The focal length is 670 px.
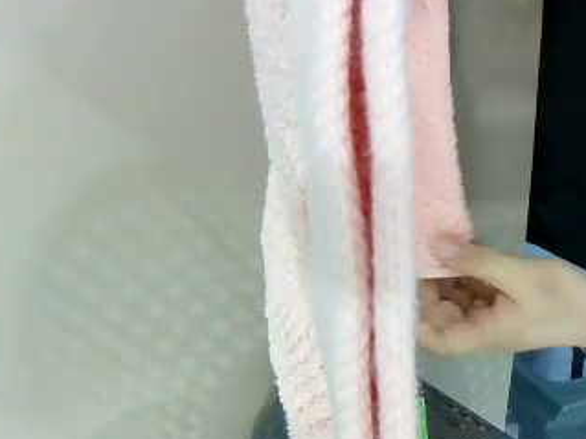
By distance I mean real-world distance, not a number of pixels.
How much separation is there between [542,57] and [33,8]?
0.437 meters

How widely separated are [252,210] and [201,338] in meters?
0.115

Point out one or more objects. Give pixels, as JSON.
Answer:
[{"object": "towel", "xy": [357, 186]}]

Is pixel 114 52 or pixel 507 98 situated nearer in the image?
pixel 114 52

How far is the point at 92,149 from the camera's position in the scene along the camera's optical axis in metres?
0.499

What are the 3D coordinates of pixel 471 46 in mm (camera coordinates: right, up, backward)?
(150, 150, -545)

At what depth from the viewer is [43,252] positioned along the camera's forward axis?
0.504m

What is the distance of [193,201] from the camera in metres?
0.521

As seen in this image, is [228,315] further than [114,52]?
Yes

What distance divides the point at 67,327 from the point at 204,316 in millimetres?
115

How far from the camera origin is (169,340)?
21.18 inches

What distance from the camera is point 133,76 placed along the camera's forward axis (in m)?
0.495

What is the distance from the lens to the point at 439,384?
59.9 centimetres

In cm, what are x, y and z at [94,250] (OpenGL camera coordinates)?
(-15.7, -2.3, -51.2)

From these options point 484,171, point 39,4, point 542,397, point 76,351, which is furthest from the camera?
point 542,397

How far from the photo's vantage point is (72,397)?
1.737 ft

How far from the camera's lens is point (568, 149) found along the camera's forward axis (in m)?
0.554

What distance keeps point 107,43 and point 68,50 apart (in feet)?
0.099
